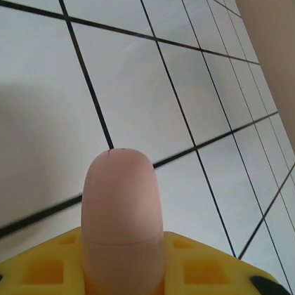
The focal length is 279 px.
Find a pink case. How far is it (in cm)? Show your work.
Location: (122, 212)
Endpoints: (80, 230), (162, 225)
Apparent size = √((162 - 80)² + (230 - 225)²) = 82 px
Real size ≈ 2.0 cm
Depth = focal length × real size / apparent size = 279 × 2.0 / 82 = 6.8 cm
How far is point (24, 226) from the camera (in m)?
0.11
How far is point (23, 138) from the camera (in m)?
0.12
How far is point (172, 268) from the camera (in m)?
0.07
